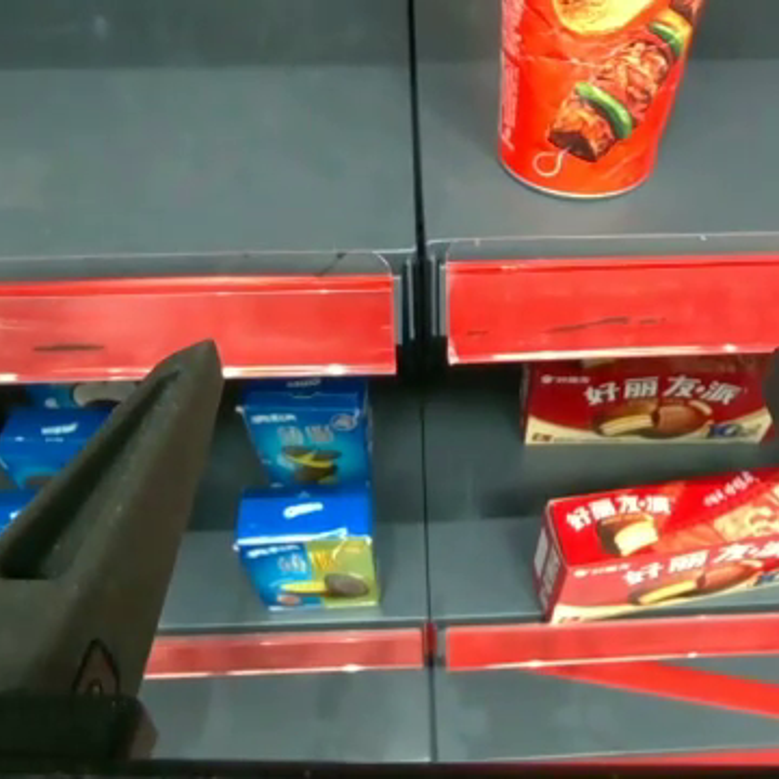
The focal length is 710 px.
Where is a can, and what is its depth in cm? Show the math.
Location: (596, 53)
Endpoints: (499, 94), (670, 100)
Span in the image = √((670 - 499)² + (100 - 94)²) = 171 px
Real span ≈ 6.4 cm
Distance from the camera = focal length × real span / span in the image = 710 × 6.4 / 171 = 26.6 cm
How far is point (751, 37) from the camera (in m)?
0.367
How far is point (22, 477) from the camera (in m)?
0.549
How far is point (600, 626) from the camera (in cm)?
61.6
